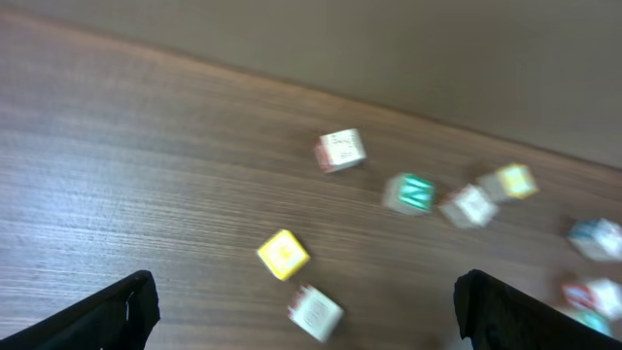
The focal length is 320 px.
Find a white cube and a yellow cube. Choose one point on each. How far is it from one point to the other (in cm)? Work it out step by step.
White cube: at (340, 152), depth: about 28.8 cm
Yellow cube: at (282, 253), depth: about 25.5 cm
Offset in the image plane: about 9.8 cm
Depth offset = 28.8 - 25.5 = 3.3 cm
Total distance = sqrt(offset in the image plane^2 + depth offset^2) = sqrt(9.8^2 + 3.3^2) = 10.3 cm
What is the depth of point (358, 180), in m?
0.319
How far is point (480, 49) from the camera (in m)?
0.242
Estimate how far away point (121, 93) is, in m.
0.290
